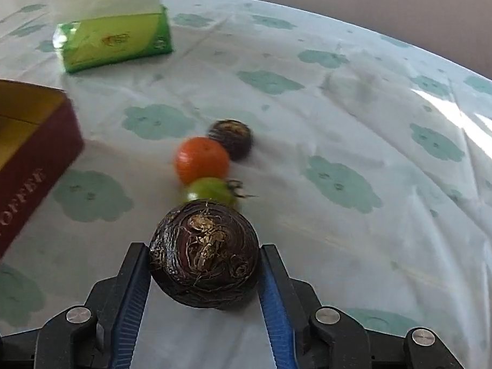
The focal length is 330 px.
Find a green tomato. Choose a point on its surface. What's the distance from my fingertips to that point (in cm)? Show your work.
Where the fingertips would meet: pixel (203, 257), depth ≈ 12.9 cm
Green tomato: pixel (204, 188), depth ≈ 19.4 cm
Forward = object depth − fingertip depth = 19.4 − 12.9 = 6.5 cm
Right of the fingertips ≈ 0.1 cm
Down from the fingertips ≈ -2.3 cm
Straight-line distance = √(forward² + right² + down²) = √(6.5² + 0.1² + (-2.3)²) = 6.9 cm
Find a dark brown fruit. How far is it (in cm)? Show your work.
Pixel: (204, 249)
Opposite edges: (150, 253), (258, 253)
Span in pixels = 258 − 150 = 108 px
Actual span ≈ 3.7 cm
Depth = focal length × actual span ÷ span in pixels = 330 × 3.7 ÷ 108 = 11.3 cm
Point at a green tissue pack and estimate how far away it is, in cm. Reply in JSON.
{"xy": [108, 23], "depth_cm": 33.6}
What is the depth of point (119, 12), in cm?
33.7
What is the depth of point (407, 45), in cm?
42.8
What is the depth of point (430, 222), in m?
0.206
